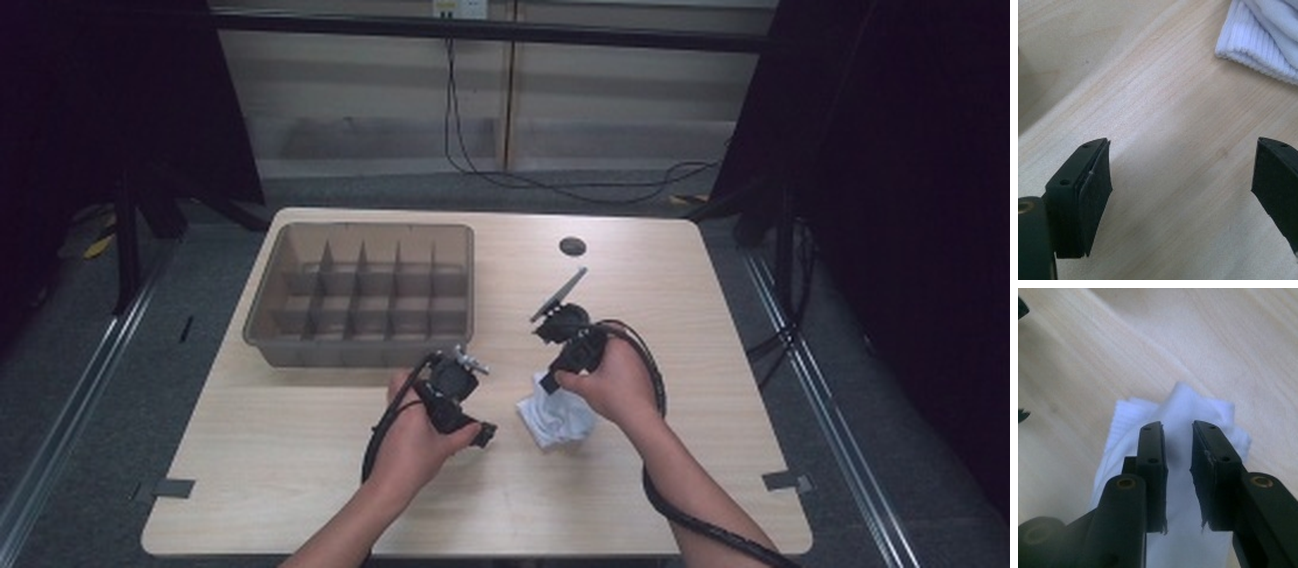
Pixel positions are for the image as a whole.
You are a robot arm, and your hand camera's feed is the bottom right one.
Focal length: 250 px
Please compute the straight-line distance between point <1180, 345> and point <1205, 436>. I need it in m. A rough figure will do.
0.10 m
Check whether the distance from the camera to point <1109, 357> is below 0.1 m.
No
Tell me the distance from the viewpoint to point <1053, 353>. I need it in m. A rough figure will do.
0.17 m
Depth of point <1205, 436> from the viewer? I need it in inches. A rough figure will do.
3 in
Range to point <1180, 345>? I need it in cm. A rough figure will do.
16 cm
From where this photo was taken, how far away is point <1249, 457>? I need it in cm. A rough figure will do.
16 cm
